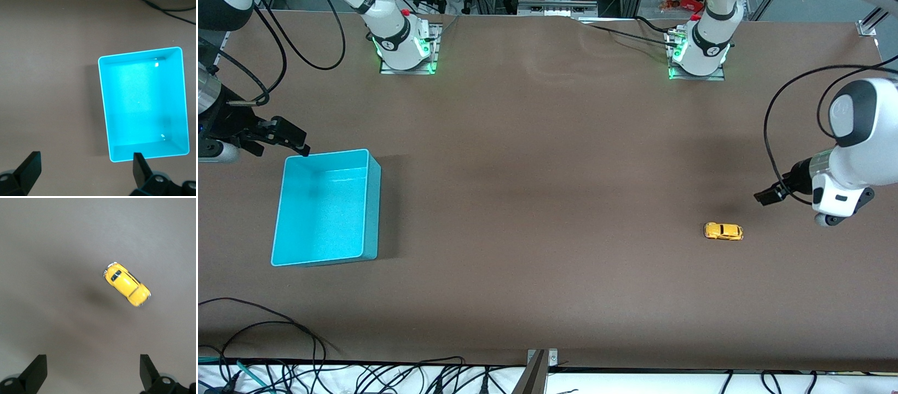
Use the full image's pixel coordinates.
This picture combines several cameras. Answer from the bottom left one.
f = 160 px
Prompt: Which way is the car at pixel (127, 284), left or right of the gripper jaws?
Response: Pretty sure it's right.

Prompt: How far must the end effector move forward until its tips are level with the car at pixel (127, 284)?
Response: I'd say 15.8 centimetres.

